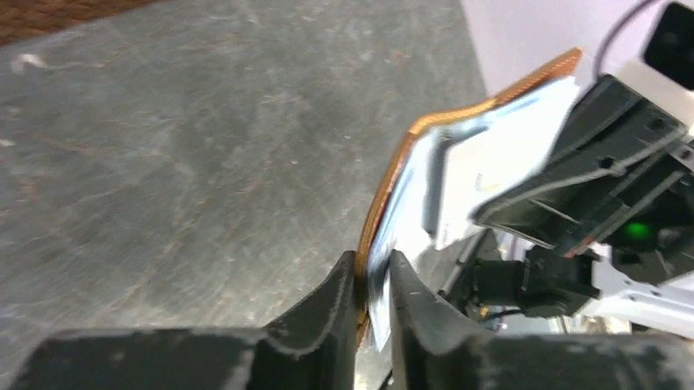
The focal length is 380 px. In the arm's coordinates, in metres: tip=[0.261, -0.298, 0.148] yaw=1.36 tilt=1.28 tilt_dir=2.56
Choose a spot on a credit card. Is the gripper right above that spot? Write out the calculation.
Credit card: pixel (500, 149)
Spot straight below the gripper: (204, 273)
Gap right in the picture ≈ 0.046 m
Gap up in the picture ≈ 0.051 m
Picture right, in the arm's axes = (cos(yaw), sin(yaw)) = (cos(1.36), sin(1.36)) = (0.209, 0.978)
Picture up, in the arm's axes = (-sin(yaw), cos(yaw)) = (-0.978, 0.209)
Move = gap right × picture right + gap up × picture up = 0.046 × (0.209, 0.978) + 0.051 × (-0.978, 0.209) = (-0.040, 0.056) m
New position = tip + move = (0.261, -0.298) + (-0.040, 0.056) = (0.221, -0.242) m
Distance to move = √((-0.040)² + 0.056²) = 0.069 m
Lined up (within 0.02 m)? 0.069 ≥ 0.02, so no
